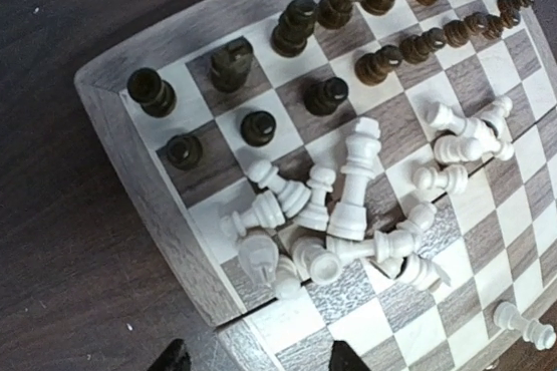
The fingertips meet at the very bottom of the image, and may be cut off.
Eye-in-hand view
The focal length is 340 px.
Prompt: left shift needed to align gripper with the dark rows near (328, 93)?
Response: nope

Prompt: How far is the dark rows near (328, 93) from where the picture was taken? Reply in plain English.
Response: Somewhere near 129 millimeters.

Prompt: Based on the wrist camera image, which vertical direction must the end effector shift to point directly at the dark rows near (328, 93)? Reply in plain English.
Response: Shift up.

